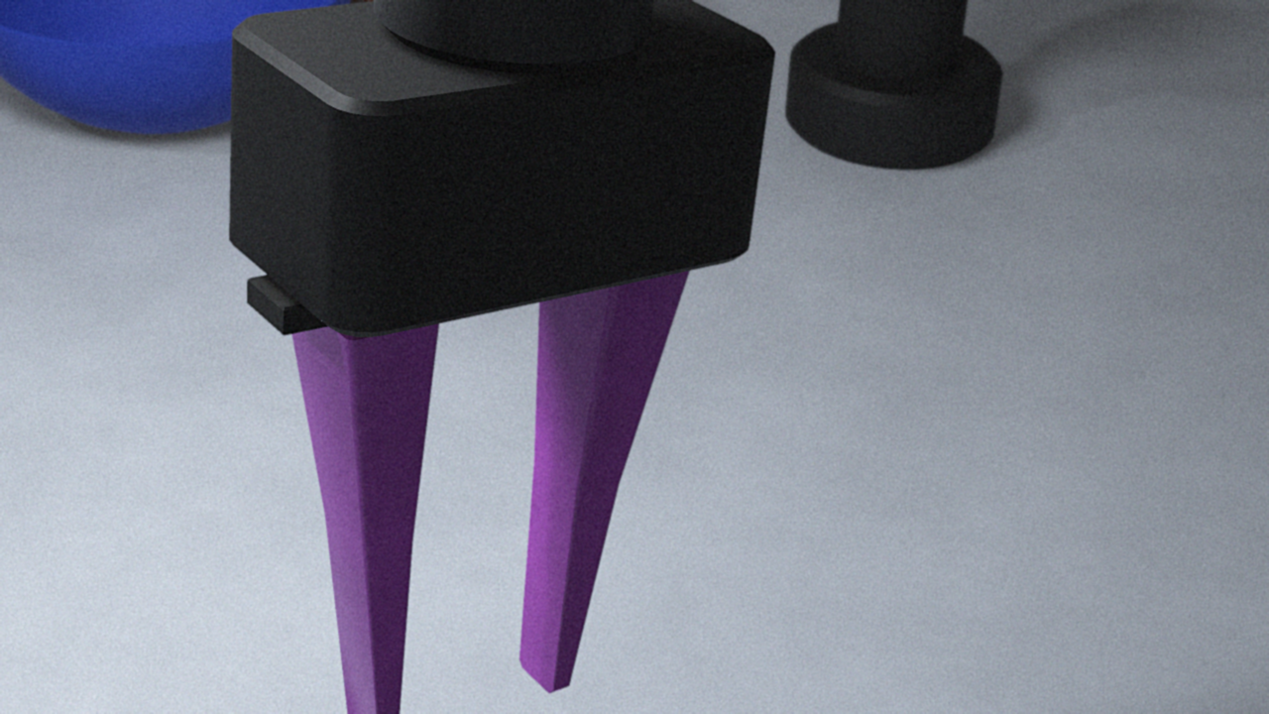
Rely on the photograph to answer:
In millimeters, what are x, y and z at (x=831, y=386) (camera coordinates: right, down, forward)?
(71, 11, 769)

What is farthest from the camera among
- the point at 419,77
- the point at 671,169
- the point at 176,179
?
the point at 176,179

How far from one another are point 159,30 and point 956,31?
1.207 ft

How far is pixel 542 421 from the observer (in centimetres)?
46.8

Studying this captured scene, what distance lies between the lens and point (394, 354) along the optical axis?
409mm

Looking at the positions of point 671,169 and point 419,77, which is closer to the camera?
point 419,77

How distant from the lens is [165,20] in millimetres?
993

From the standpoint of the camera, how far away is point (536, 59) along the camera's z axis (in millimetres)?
386

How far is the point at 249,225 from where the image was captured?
40.7 cm

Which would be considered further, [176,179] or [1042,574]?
[176,179]

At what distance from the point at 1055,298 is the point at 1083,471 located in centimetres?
12.0

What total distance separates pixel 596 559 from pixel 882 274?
0.390 m

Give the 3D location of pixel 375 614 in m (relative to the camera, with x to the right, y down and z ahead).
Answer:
(-0.054, 0.054, 0.443)

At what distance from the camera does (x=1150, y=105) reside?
3.259 feet

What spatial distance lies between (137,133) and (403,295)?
0.566m

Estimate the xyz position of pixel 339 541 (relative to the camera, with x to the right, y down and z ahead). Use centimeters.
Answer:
(-6.1, 3.9, 44.3)

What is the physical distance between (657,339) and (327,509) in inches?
3.06

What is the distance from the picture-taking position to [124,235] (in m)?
0.841

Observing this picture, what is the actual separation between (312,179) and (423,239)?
2.2 centimetres

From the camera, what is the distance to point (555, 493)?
47.0cm

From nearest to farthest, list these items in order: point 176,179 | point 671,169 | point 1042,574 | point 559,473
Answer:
point 671,169
point 559,473
point 1042,574
point 176,179

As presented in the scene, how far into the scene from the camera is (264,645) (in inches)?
24.84

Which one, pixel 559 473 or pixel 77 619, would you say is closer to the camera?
pixel 559 473
